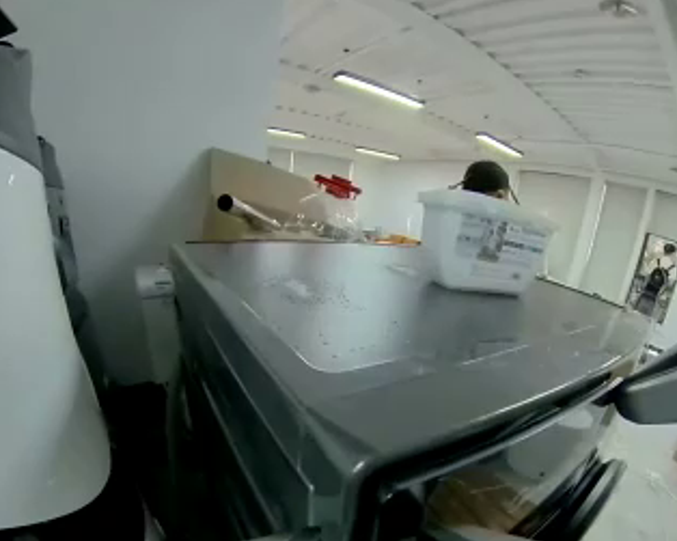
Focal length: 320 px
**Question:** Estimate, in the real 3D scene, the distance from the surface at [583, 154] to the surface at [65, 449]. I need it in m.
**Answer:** 6.14

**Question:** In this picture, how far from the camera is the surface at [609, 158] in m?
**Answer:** 4.14

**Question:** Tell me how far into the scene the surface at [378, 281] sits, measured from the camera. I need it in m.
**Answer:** 0.33

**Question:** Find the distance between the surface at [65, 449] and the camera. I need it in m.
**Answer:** 0.19

